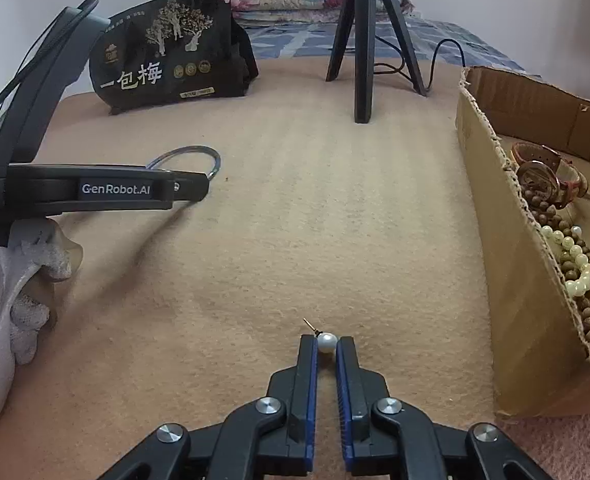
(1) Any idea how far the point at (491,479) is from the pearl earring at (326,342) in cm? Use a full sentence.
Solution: The segment joining the point at (491,479) and the pearl earring at (326,342) has a length of 8.5 cm.
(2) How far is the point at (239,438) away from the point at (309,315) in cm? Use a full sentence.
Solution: From the point at (239,438) to the point at (309,315) it is 7.8 cm.
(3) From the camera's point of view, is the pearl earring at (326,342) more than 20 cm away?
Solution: nope
